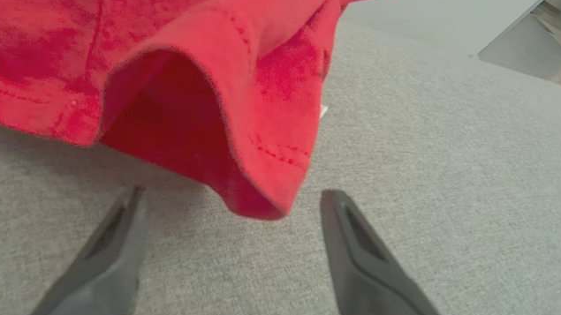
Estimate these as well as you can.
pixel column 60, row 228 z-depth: 5.1 inches
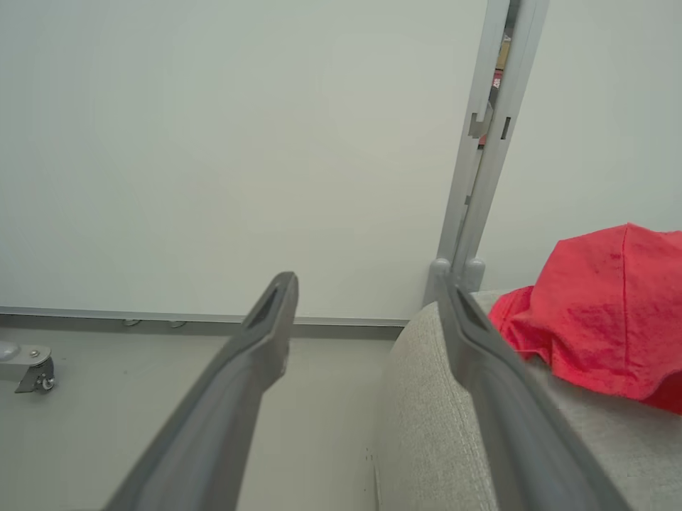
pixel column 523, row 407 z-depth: 2.5 inches
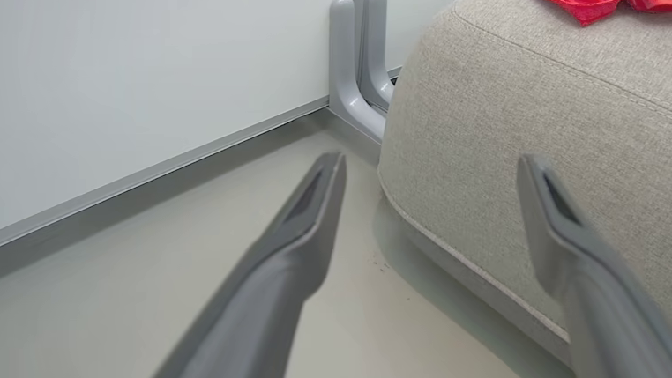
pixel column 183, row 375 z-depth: 2.4 inches
